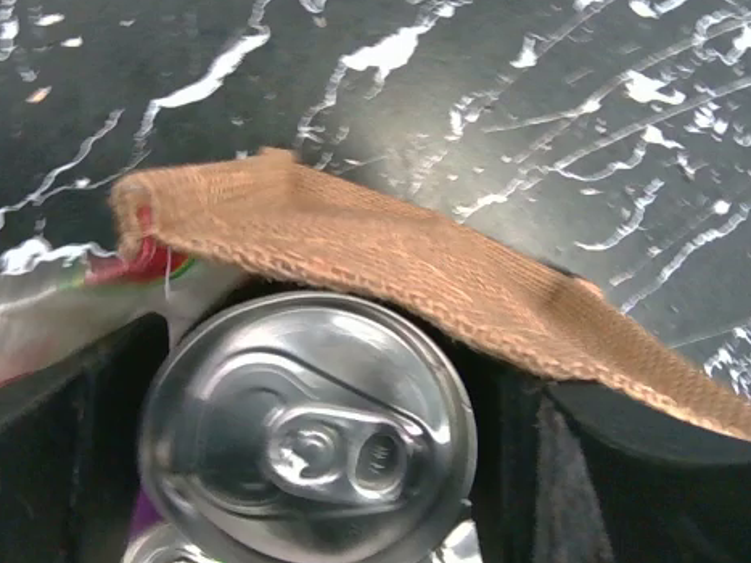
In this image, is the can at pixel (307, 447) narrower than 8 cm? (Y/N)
Y

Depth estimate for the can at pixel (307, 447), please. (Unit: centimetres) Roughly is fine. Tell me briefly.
The range from the camera to the can at pixel (307, 447) is 11 cm.

